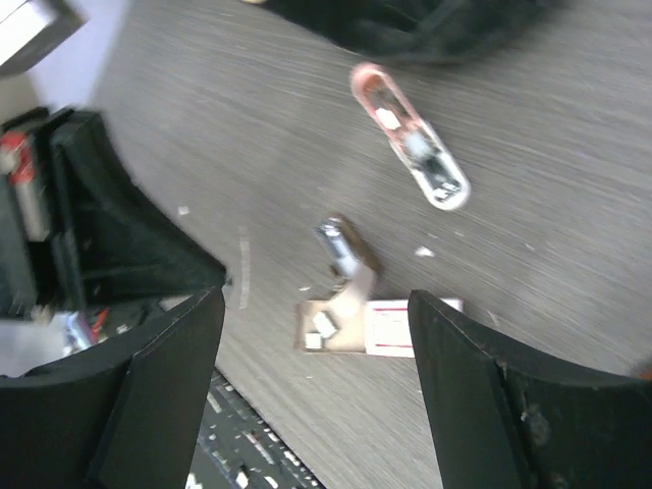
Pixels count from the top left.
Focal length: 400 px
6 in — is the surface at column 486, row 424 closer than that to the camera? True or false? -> True
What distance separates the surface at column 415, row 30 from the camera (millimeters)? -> 246 mm
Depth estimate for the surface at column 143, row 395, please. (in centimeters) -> 8.4 cm
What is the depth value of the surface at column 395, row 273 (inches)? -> 11.6 in
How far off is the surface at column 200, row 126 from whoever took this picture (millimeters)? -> 446 mm
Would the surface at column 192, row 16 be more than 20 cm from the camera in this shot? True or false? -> True
